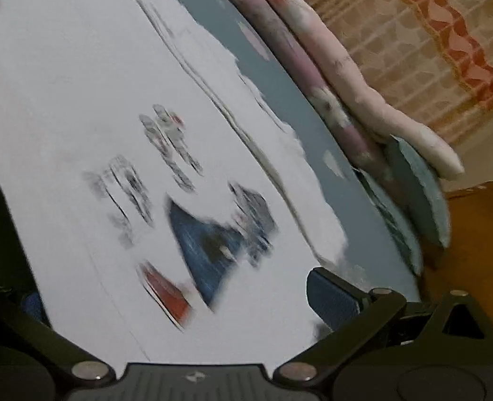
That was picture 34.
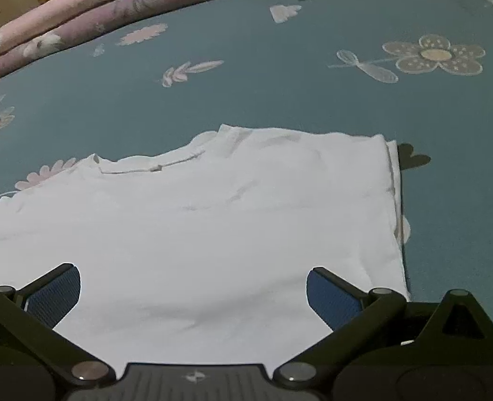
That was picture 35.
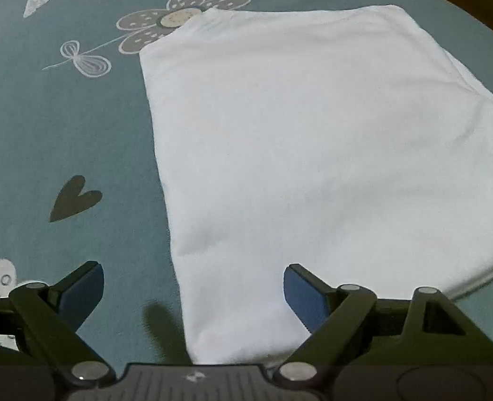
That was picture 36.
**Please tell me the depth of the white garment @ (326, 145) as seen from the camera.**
21.8 cm

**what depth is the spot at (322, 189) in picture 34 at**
58.5 cm

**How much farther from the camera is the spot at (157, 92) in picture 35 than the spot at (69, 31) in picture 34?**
31.4 cm

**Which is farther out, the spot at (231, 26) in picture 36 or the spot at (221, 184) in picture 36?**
the spot at (231, 26) in picture 36

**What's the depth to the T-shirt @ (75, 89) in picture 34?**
19.8 cm

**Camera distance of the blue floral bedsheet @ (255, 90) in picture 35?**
46.0 cm

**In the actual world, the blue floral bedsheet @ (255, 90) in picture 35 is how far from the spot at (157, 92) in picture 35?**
17.6 cm

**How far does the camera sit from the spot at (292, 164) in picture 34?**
49.4 cm

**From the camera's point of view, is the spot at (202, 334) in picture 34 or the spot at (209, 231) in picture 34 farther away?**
the spot at (209, 231) in picture 34

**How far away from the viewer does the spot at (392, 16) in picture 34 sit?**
217.1 cm

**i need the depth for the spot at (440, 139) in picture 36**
20.9 cm

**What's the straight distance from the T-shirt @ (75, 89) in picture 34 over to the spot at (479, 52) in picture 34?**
279.0 cm

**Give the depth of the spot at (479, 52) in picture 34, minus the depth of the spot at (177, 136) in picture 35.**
160.3 cm

